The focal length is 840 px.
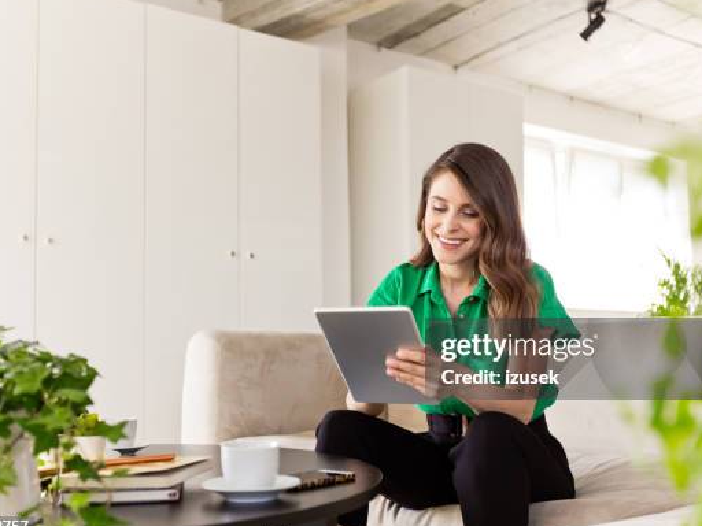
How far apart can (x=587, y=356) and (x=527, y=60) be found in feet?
12.6

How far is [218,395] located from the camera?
2.54 m

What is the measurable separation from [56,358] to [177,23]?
11.5 feet

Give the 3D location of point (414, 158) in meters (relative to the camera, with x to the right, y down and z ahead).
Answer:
(0.36, -0.60, 4.78)

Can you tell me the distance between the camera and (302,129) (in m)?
4.48

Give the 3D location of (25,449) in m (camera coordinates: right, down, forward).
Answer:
(-0.37, 0.21, 0.94)

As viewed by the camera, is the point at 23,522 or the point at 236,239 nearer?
the point at 23,522

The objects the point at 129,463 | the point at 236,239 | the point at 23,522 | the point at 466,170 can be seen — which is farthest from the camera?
the point at 236,239

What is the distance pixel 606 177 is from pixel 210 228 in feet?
13.6

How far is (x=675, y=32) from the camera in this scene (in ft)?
17.3

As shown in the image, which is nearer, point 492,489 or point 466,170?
point 492,489

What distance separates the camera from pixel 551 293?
1.83 meters

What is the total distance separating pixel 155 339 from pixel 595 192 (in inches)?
172

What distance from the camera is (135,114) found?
3.84 meters

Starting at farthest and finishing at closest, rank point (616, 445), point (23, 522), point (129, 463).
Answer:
1. point (616, 445)
2. point (129, 463)
3. point (23, 522)

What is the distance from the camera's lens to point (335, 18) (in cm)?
447

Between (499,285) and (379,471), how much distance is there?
589 millimetres

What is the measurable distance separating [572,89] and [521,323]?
5046 millimetres

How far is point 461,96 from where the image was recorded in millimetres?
5055

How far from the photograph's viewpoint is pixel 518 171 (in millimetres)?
5297

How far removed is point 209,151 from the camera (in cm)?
409

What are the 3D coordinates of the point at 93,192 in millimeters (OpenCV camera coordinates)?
(-1131, -311, 3681)

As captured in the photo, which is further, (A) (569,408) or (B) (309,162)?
(B) (309,162)
